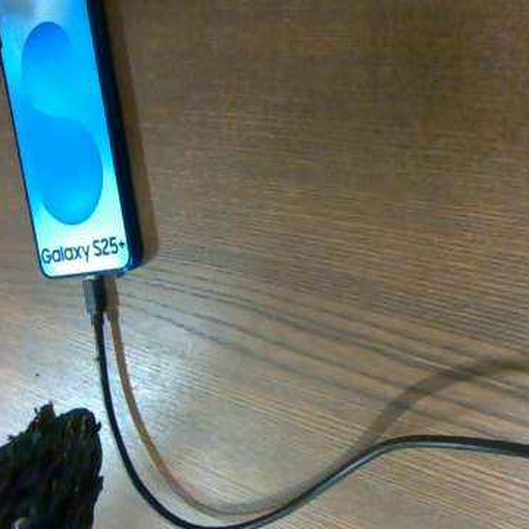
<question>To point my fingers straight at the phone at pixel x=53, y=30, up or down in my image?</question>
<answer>up</answer>
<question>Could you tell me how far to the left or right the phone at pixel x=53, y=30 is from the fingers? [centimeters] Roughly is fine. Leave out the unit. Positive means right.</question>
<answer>-14</answer>
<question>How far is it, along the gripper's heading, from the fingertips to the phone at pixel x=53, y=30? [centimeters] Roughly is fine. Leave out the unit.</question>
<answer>19</answer>
